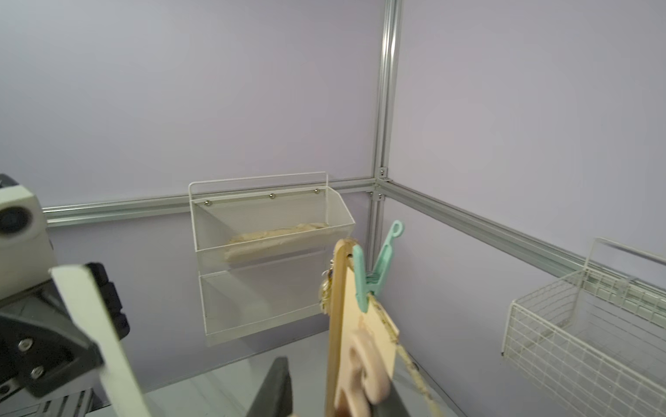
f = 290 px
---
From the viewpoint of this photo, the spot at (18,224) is 192 millimeters away.
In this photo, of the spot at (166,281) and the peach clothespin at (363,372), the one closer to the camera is the peach clothespin at (363,372).
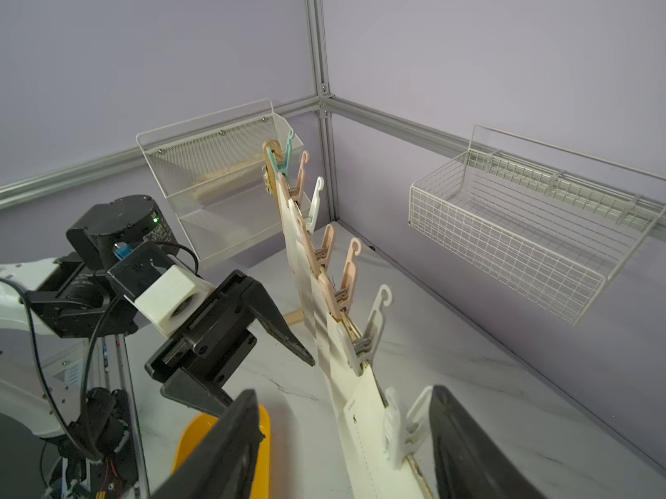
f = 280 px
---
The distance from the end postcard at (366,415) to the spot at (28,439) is 809 millimeters.
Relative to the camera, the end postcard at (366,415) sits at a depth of 206 millimeters.
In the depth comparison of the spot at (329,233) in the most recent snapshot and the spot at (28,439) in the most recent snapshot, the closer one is the spot at (329,233) in the most recent snapshot.
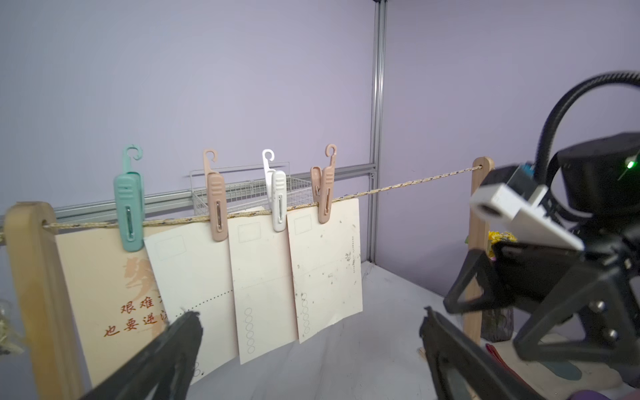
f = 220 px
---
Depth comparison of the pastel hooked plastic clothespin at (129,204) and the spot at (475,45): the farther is the spot at (475,45).
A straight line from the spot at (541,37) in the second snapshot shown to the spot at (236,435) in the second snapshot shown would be 526 millimeters long.
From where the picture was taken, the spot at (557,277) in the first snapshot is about 458 millimeters away.
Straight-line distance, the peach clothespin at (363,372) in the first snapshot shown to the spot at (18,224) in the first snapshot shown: 249 millimeters.
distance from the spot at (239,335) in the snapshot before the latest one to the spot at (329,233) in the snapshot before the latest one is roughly 129 millimeters
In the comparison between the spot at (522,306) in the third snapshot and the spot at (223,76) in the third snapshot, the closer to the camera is the spot at (522,306) in the third snapshot.
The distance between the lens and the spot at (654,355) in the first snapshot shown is 371 millimeters.
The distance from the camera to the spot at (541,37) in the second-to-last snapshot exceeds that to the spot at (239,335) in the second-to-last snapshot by 86 millimeters.
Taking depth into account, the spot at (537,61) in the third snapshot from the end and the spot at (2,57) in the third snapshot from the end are 828 millimeters apart.
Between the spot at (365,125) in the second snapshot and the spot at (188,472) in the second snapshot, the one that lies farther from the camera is the spot at (365,125) in the second snapshot.
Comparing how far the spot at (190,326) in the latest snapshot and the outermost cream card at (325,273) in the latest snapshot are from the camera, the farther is the outermost cream card at (325,273) in the latest snapshot.
